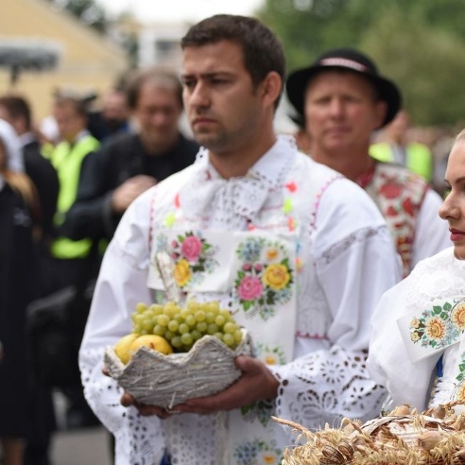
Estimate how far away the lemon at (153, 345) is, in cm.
712.0
